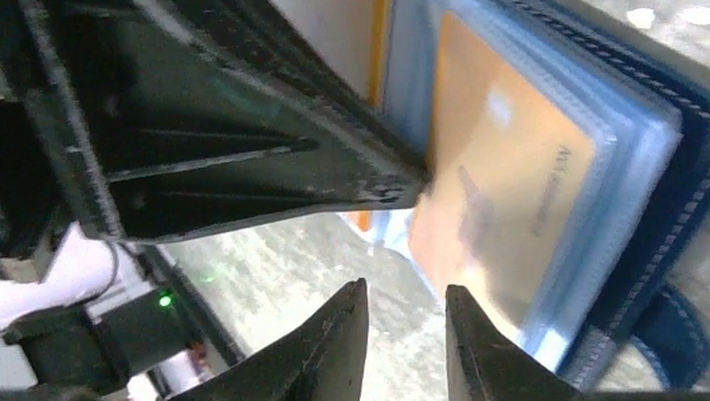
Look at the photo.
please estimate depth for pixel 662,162 98 millimetres
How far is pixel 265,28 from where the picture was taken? 138 millimetres
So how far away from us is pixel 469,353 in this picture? 93 millimetres
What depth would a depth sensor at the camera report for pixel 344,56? 166 millimetres
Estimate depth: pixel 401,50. 150 millimetres
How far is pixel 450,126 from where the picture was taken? 147 millimetres
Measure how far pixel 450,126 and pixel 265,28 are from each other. 50 millimetres
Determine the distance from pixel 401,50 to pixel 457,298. 65 millimetres
